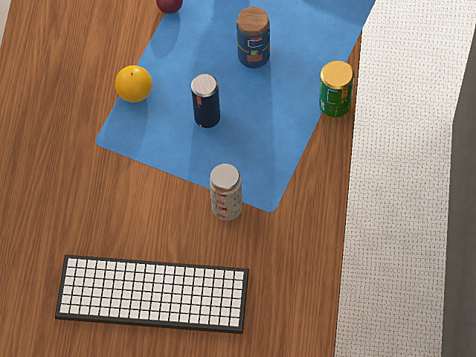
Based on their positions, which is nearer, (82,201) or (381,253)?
(82,201)

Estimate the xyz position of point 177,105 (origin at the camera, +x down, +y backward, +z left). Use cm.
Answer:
(-14.9, -280.9, 12.4)

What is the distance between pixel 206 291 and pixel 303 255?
203 mm

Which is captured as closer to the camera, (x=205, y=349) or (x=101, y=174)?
(x=205, y=349)

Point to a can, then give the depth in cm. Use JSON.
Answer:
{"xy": [205, 100], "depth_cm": 268.0}

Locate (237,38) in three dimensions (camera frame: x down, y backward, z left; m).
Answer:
(-0.284, -2.780, 0.001)

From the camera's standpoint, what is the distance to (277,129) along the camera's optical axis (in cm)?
277.9

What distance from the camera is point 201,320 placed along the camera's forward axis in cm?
258.0

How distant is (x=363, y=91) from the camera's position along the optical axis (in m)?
3.694

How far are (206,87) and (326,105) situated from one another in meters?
0.255

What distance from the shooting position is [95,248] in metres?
2.670

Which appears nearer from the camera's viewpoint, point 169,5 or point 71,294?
point 71,294

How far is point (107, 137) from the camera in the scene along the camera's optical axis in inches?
109.42

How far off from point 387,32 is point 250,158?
1155 mm

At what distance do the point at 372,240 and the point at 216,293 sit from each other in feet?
3.194

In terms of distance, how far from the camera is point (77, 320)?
2600 millimetres

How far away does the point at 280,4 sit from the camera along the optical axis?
9.563ft

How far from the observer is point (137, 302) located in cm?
259.9
